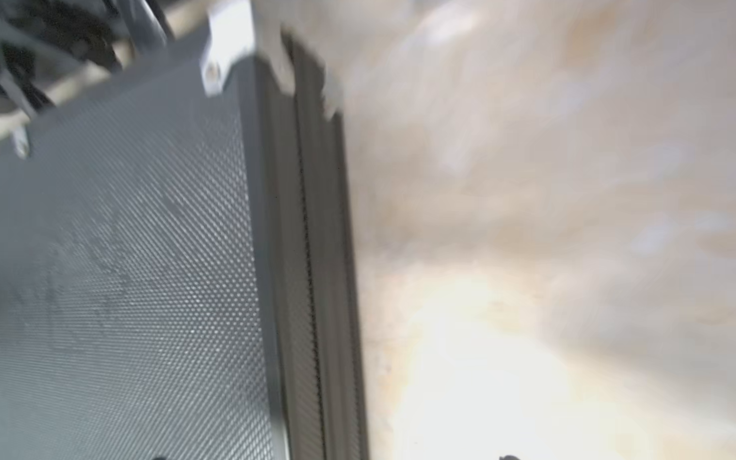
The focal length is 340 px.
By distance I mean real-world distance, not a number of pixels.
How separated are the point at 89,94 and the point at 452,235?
0.16 metres

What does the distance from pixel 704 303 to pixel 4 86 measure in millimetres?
352

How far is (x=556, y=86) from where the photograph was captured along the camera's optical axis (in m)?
0.13

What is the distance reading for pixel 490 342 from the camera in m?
0.13

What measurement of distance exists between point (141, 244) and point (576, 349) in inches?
6.61

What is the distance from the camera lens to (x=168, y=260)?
0.12m

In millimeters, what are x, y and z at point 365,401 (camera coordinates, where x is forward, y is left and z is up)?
(155, 1, -77)

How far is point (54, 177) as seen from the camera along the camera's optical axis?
0.489 feet

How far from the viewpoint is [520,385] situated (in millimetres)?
130

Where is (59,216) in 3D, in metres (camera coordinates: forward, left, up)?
(0.149, 0.148, 0.006)

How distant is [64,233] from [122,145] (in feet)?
0.19

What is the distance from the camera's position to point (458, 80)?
0.455ft

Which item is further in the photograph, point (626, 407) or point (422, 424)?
point (422, 424)

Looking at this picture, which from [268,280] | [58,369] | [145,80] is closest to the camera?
[268,280]

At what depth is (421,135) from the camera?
144 millimetres

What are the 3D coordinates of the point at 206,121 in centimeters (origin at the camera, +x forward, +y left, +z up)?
(11.2, 5.4, 3.3)

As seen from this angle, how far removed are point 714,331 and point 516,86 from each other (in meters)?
0.10

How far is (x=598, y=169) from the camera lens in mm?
122

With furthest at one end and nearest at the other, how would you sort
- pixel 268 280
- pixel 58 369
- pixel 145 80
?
pixel 58 369, pixel 145 80, pixel 268 280

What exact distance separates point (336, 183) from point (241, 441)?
0.10m

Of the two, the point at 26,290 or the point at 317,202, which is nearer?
the point at 317,202

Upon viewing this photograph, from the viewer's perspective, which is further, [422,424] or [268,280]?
[422,424]

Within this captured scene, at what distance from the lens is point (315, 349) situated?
0.12 m
